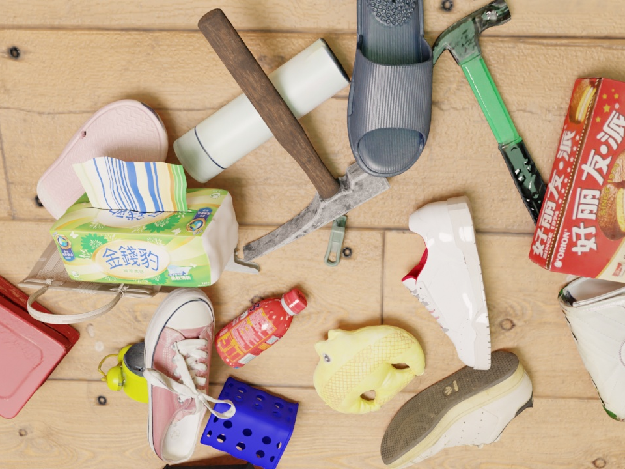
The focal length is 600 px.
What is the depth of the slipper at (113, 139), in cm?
77.7
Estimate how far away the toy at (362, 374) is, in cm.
84.6
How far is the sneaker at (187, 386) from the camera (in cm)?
78.2
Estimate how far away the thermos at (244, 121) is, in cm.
74.2
